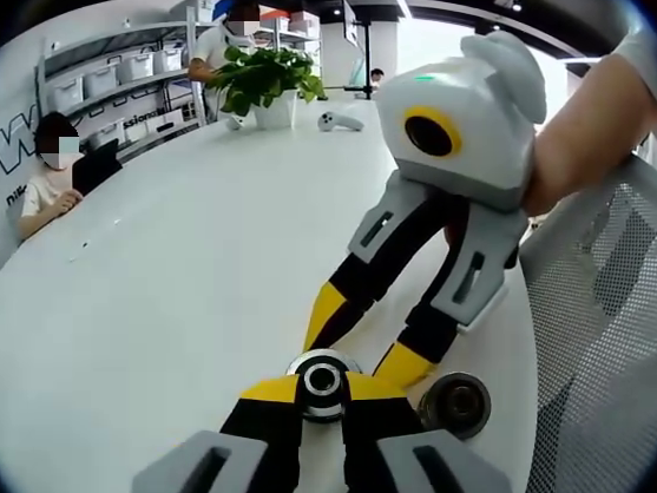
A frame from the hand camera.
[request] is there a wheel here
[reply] Yes.
